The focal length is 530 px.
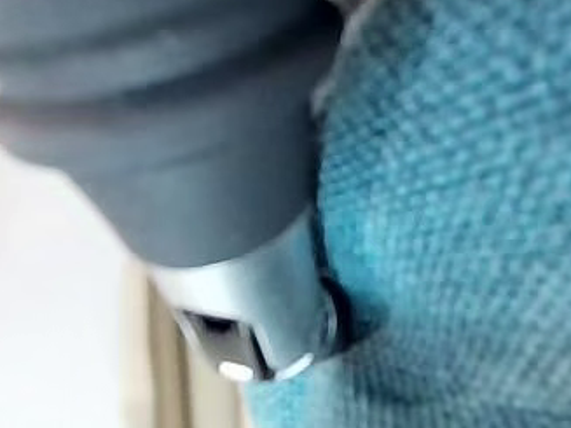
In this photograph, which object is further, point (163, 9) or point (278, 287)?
point (278, 287)

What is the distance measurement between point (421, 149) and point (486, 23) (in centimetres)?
1.9

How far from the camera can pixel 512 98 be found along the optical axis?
0.076m

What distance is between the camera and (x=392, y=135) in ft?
0.245

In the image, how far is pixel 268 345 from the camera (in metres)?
0.096

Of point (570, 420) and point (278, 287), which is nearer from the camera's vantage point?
point (570, 420)

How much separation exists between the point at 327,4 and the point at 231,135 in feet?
0.079

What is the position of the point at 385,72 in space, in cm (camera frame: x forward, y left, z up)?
(7.3, -1.4, 2.0)

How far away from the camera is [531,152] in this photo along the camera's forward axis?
77mm

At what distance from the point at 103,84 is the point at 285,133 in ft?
0.086

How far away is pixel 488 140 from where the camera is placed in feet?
0.247

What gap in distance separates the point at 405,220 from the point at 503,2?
3.3cm

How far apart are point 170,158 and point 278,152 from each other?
16 millimetres

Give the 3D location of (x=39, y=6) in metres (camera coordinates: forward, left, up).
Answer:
(0.066, 0.029, 0.025)

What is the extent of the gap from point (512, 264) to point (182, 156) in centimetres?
5.2

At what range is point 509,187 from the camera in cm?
8.0

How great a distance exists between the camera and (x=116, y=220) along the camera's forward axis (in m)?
0.092

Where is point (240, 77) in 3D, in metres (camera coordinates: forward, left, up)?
(0.074, 0.006, 0.019)

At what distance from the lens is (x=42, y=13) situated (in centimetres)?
6.6

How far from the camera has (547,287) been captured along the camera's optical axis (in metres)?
0.073
